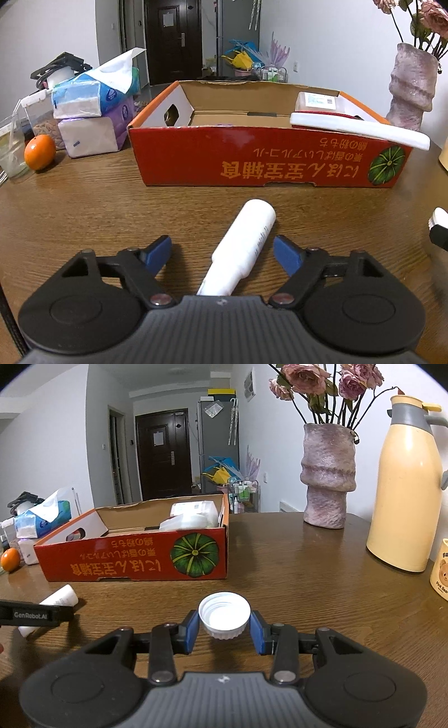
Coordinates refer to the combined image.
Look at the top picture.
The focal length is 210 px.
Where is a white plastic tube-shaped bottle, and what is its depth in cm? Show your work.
Location: (247, 246)
Opposite edges: (220, 242), (256, 260)
Size in pixels = sqrt((256 - 220)^2 + (260 - 242)^2) = 40 px
Actual size: about 2.8 cm
Distance = focal length * actual size / size in pixels = 210 * 2.8 / 40 = 14.7 cm
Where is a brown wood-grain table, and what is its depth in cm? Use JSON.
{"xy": [84, 210], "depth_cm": 19.4}
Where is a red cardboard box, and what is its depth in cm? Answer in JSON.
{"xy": [266, 156], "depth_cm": 19.5}
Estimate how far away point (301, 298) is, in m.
0.060
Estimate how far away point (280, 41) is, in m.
1.684
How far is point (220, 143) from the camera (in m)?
0.186
